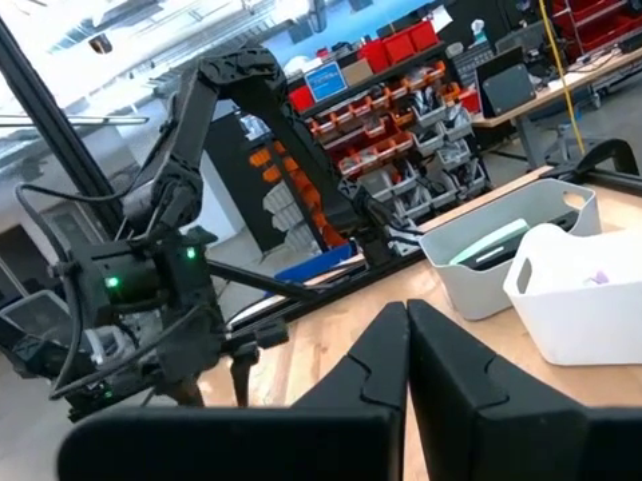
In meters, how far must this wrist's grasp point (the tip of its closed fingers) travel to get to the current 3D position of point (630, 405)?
0.30

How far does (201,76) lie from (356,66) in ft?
6.48

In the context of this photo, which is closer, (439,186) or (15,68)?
(15,68)

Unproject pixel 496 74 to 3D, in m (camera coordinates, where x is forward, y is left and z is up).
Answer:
(2.188, -0.925, 0.876)

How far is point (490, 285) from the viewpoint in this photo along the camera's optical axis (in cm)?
46.3

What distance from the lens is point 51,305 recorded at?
133.97 inches

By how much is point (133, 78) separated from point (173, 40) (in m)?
0.61

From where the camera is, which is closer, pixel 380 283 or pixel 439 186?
pixel 380 283

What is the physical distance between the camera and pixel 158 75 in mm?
4649

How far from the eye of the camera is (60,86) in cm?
436.7

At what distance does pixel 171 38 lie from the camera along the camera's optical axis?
4.40m

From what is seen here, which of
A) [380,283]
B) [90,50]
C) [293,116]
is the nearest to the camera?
[293,116]

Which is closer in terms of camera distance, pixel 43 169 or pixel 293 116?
pixel 293 116

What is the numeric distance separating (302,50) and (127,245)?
436.1 centimetres

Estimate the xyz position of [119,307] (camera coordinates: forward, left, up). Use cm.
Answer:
(40.6, 18.0, -6.1)

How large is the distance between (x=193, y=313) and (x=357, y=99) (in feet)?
7.07

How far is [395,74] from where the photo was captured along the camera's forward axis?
2315 mm

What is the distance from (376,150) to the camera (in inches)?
94.49

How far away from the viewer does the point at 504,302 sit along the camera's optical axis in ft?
1.55

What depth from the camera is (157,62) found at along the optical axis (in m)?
4.61

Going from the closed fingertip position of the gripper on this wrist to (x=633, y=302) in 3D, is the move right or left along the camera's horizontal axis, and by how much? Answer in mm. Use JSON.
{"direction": "right", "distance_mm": 207}

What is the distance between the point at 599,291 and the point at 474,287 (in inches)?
6.65

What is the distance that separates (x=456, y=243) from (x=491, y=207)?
0.226 ft

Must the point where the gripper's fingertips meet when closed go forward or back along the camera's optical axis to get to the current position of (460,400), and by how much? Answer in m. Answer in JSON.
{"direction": "back", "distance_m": 0.046}

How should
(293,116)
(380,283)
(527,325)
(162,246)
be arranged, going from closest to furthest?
(527,325)
(162,246)
(293,116)
(380,283)

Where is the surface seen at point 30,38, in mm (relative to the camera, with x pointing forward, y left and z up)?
(3905, 2456, 1721)

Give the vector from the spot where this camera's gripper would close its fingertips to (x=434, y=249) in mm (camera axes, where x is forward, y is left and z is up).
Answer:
(474, -134, 7)
